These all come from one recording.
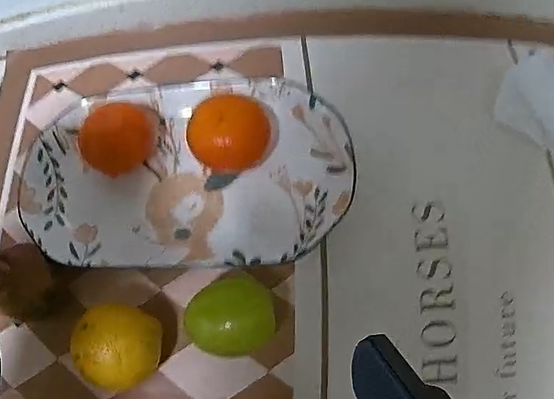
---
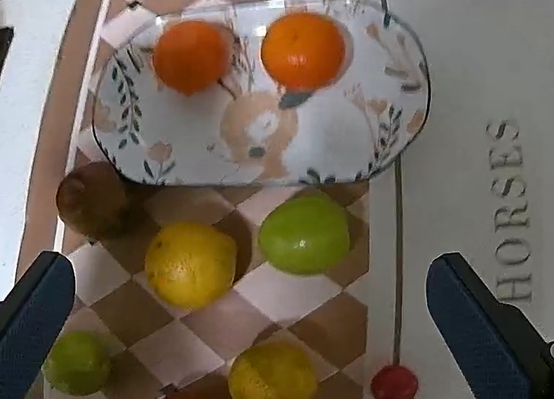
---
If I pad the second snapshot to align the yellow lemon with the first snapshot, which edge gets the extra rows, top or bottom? Top
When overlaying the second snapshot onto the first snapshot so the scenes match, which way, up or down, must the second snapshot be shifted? Down
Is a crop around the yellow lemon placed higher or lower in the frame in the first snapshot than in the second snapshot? Lower
